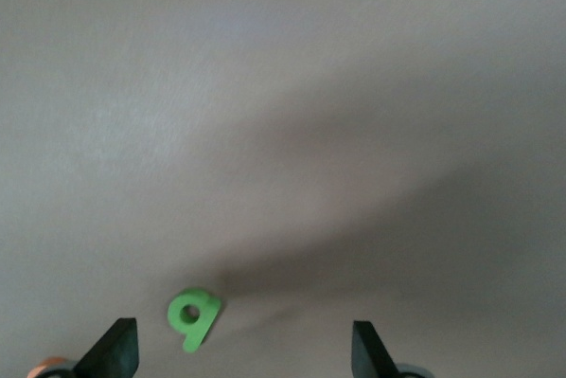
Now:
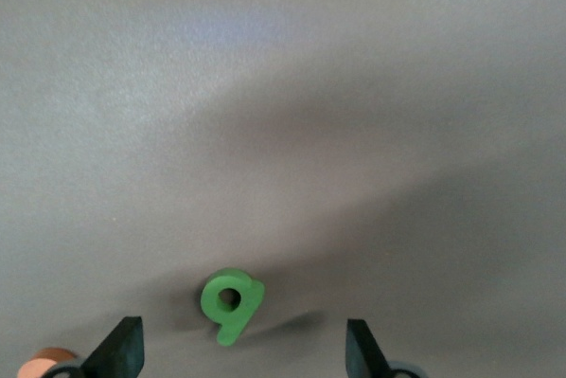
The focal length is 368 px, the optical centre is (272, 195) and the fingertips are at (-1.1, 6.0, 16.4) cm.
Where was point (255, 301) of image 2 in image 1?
[211, 315]
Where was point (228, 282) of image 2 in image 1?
[188, 300]
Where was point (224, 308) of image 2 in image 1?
[187, 321]
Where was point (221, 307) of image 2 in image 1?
[184, 320]
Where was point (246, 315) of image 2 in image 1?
[205, 327]
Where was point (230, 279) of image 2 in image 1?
[190, 298]
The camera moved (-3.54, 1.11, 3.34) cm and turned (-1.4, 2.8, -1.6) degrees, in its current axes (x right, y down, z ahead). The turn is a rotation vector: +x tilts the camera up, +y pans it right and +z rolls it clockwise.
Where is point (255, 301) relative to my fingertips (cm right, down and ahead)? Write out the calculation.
In image 1: (211, 315)
Lens distortion: small
Corrected for the turn = (211, 315) rotated by (1.4, -2.8, 1.6) degrees = (190, 304)
Parallax in x = 190 - 255 = -65 px
Pixels from centre = 190 - 272 = -82 px
Depth = (focal length * move right - pixels from centre * move ahead) / parallax = (368 * (-3.54) - (-82) * 3.34) / (-65) = (-1302.72 - (-273.88)) / (-65) = -1028.84 / (-65) = 15.8 cm
Right of the camera = (x - centre x) * depth / focal length = (255 - 272) * 15.8 / 368 = -0.7 cm
Down from the camera = (y - centre y) * depth / focal length = (301 - 195) * 15.8 / 368 = 4.6 cm
Offset = (right, down, depth) - fingertips = (-0.7, 4.6, 15.8) - (-1.1, 6.0, 16.4) = (0.4, -1.4, -0.6) cm
Between the fingers? maybe
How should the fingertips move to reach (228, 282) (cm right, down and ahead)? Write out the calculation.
In image 1: (188, 300)
Lens distortion: small
Corrected for the turn = (188, 300) rotated by (1.4, -2.8, 1.6) degrees = (167, 289)
Parallax in x = 167 - 228 = -61 px
Pixels from centre = 167 - 272 = -105 px
Depth = (focal length * move right - pixels from centre * move ahead) / parallax = (368 * (-3.54) - (-105) * 3.34) / (-61) = (-1302.72 - (-350.7)) / (-61) = -952.02 / (-61) = 15.6 cm
Right of the camera = (x - centre x) * depth / focal length = (228 - 272) * 15.6 / 368 = -1.9 cm
Down from the camera = (y - centre y) * depth / focal length = (282 - 195) * 15.6 / 368 = 3.7 cm
Offset = (right, down, depth) - fingertips = (-1.9, 3.7, 15.6) - (-1.1, 6.0, 16.4) = (-0.8, -2.3, -0.8) cm
Between the fingers? no
